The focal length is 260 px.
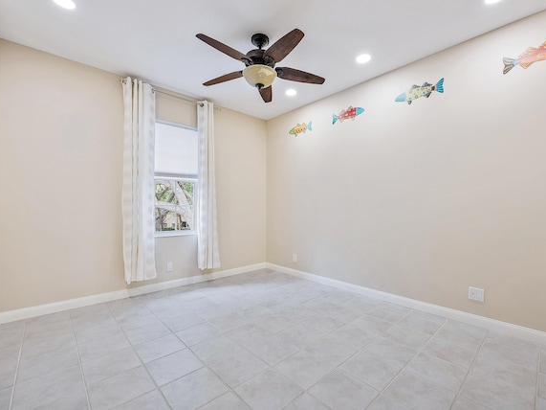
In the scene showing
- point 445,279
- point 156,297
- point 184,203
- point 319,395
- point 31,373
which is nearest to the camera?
point 319,395

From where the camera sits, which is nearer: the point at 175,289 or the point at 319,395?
the point at 319,395

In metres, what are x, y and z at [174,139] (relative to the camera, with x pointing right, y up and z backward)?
(-1.50, 1.01, -4.04)

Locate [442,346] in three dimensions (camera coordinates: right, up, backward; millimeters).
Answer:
(1471, -1222, -2174)

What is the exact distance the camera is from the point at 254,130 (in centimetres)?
493

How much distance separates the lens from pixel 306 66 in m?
3.14

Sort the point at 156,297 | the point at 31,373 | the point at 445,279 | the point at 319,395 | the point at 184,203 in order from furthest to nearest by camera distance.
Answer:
the point at 184,203, the point at 156,297, the point at 445,279, the point at 31,373, the point at 319,395

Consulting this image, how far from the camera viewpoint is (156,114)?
3.80 metres

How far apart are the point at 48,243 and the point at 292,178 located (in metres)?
3.37

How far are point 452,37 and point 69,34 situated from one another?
3.85 m

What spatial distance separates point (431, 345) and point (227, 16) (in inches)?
135

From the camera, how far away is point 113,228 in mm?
3436

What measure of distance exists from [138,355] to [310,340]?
1.44m

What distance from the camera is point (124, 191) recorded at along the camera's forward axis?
3387 millimetres

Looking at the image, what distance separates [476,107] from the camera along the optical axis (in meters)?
2.51

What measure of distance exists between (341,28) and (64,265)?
396 cm

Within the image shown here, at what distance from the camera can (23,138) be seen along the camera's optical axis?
2.89 meters

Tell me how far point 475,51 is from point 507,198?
4.95 ft

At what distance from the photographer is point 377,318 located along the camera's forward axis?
2750mm

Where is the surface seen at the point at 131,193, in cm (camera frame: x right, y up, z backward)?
(-182, 14, -343)

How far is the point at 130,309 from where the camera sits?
3109 millimetres

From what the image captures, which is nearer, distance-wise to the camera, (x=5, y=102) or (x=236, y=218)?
(x=5, y=102)

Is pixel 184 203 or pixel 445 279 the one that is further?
pixel 184 203
